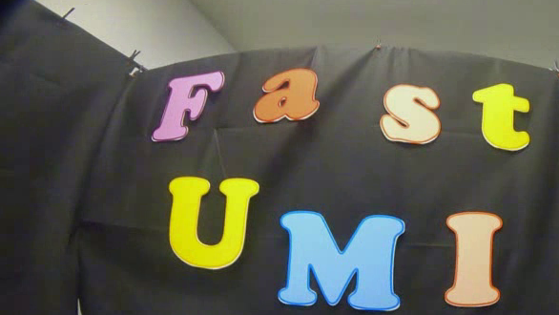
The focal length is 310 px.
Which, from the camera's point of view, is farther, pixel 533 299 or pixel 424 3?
pixel 424 3

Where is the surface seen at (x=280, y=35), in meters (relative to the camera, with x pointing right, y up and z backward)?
(-0.095, 1.459, -3.023)

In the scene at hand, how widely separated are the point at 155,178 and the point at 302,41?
2502mm

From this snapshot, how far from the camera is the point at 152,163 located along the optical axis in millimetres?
1111

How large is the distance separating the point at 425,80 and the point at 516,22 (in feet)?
6.32

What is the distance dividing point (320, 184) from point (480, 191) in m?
0.47

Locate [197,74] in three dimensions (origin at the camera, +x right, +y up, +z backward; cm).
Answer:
(-37.6, 41.8, -127.1)

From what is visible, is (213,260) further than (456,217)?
Yes

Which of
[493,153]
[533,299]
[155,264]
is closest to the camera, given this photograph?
[533,299]

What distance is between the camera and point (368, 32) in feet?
8.73

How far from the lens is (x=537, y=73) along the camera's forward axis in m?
0.84

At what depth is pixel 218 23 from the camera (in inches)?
117.86

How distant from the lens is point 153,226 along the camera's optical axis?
988 millimetres

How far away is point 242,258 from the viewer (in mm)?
835

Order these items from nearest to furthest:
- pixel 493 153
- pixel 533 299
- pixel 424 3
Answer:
pixel 533 299
pixel 493 153
pixel 424 3

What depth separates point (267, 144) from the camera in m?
0.98

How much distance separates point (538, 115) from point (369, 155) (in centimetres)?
62.8

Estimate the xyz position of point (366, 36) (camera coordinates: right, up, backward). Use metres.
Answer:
(0.714, 1.374, -2.714)

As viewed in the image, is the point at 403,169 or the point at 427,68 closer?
the point at 403,169

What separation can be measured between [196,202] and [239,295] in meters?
0.36

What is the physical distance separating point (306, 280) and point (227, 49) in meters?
3.13

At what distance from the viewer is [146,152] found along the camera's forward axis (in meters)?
1.15

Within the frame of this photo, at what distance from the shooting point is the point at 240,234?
86.7 centimetres
